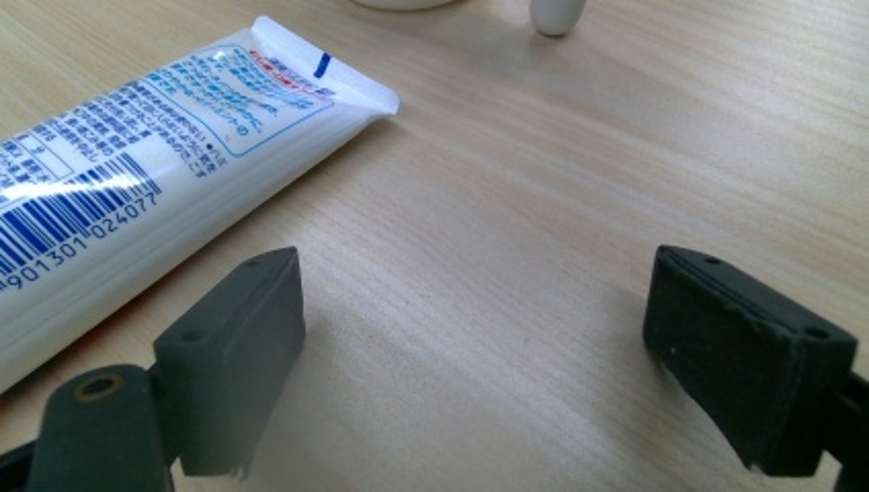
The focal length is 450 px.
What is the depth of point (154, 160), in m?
0.095
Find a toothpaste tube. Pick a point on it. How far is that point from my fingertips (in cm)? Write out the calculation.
Where the fingertips would meet: pixel (468, 280), depth ≈ 11.2 cm
Toothpaste tube: pixel (148, 167), depth ≈ 9.4 cm
Forward = object depth - fingertip depth = 9.4 - 11.2 = -1.8 cm
Right of the fingertips ≈ -6.9 cm
Down from the fingertips ≈ -2.5 cm
Distance = √(forward² + right² + down²) = √((-1.8)² + (-6.9)² + (-2.5)²) = 7.6 cm
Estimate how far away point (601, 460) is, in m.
0.092
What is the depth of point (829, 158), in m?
0.128
